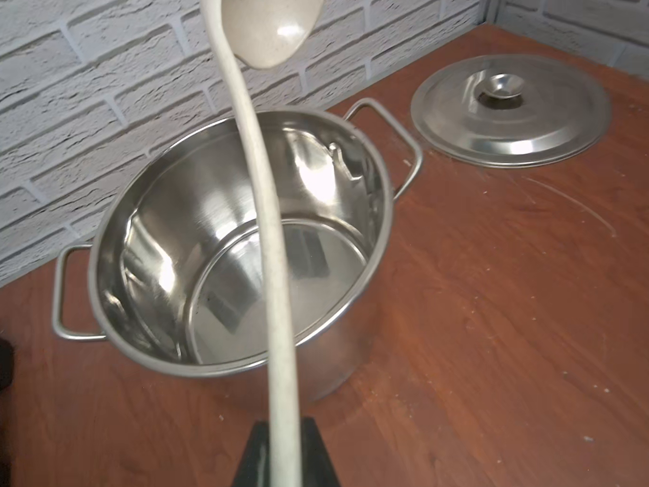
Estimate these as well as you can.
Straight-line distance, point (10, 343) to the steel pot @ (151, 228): 294mm.
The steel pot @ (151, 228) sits 328mm from the camera.
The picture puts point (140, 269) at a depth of 310mm.
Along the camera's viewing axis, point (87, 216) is 514mm out.
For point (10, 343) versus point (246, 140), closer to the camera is point (246, 140).
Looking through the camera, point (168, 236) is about 350mm away.
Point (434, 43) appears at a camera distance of 662mm.
